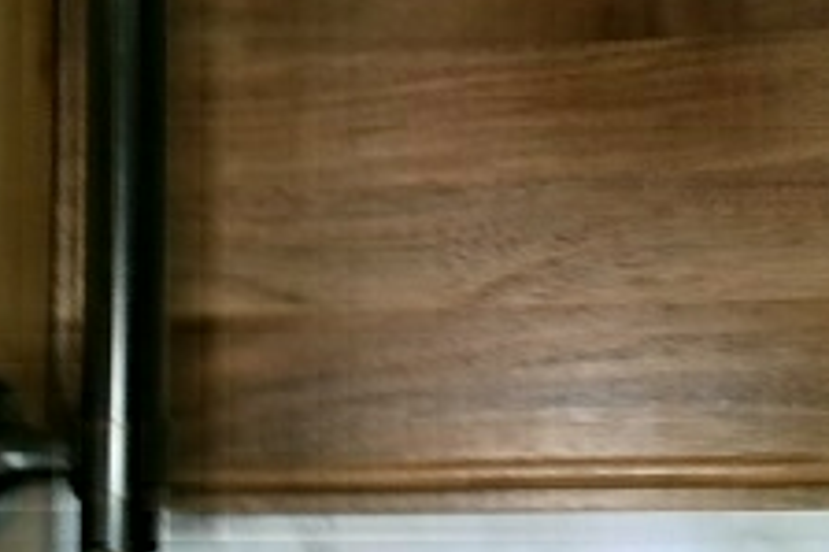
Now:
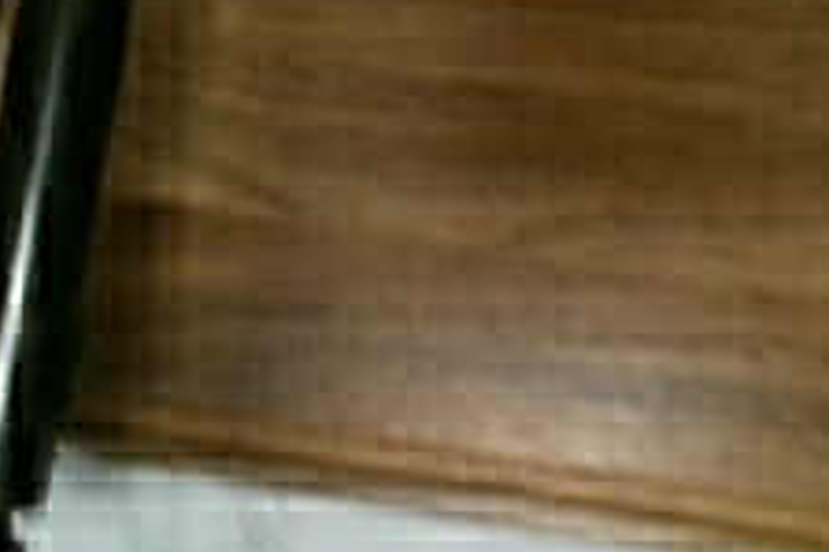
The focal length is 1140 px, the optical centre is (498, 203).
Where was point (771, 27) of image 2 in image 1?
[645, 101]
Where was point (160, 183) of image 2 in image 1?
[199, 302]
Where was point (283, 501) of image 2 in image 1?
[331, 522]
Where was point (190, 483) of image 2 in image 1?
[260, 520]
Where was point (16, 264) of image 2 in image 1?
[115, 388]
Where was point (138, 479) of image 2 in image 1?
[222, 522]
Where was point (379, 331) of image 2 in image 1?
[386, 383]
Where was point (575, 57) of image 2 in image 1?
[499, 149]
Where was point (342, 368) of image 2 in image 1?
[363, 416]
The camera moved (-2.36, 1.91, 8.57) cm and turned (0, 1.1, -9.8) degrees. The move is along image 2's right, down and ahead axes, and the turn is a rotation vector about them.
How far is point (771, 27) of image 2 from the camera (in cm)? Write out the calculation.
In image 1: (645, 101)
Lens distortion: small
With the camera's turn undone = (645, 101) rotated by (0, -1.1, 9.8) degrees = (638, 126)
Disparity in x = 638 - 771 = -133 px
Pixels from centre = 638 - 498 = 140 px
Depth = (focal length * move right - pixels from centre * move ahead) / disparity = (1140 * (-2.36) - 140 * 8.57) / (-133) = (-2690.4 - 1199.8) / (-133) = -3890.2 / (-133) = 29.2 cm
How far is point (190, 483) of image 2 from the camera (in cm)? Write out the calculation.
In image 1: (260, 520)
Lens distortion: small
With the camera's turn undone = (260, 520) rotated by (0, -1.1, 9.8) degrees = (186, 474)
Disparity in y = 474 - 483 = -9 px, too small to triangulate
Depth ≈ 29.5 cm
